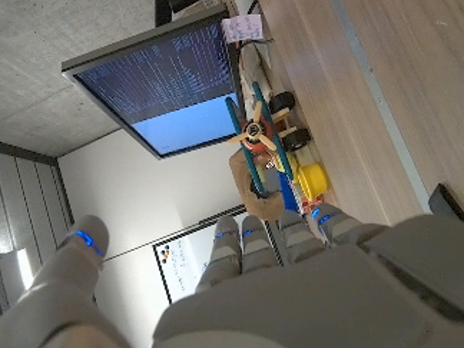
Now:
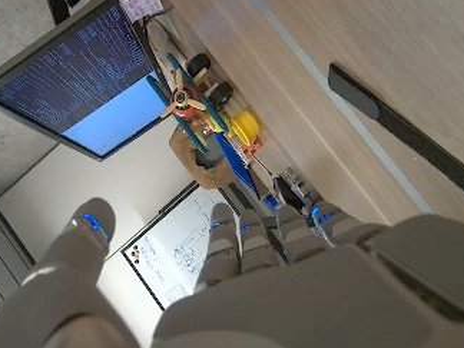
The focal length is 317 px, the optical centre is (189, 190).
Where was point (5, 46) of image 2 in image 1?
[106, 25]
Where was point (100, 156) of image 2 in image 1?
[160, 155]
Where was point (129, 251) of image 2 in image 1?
[160, 248]
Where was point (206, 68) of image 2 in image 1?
[289, 108]
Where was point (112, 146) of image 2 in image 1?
[173, 149]
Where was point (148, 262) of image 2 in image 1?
[174, 266]
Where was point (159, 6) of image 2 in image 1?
[259, 35]
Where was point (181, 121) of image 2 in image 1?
[246, 150]
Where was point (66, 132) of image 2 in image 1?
[136, 124]
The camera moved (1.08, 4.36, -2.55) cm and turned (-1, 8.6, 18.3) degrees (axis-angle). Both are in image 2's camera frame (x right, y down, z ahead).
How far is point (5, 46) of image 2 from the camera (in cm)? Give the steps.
In image 1: (106, 25)
Lens distortion: small, but non-square pixels can throw off triangulation
Depth by eye: about 137.1 cm
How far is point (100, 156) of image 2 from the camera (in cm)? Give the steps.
In image 1: (160, 155)
Lens distortion: small
Without the rotation = (160, 155) rotated by (1, -8.6, -18.3) degrees = (101, 167)
Shift in y = 167 - 156 = 11 px
Pixels from centre = 167 - 190 = -23 px
Depth = (focal length * move down - pixels from centre * move ahead) / shift = (317 * 4.36 - (-23) * (-2.55)) / 11 = (1382.12 - 58.65) / 11 = 1323.47 / 11 = 120.3 cm
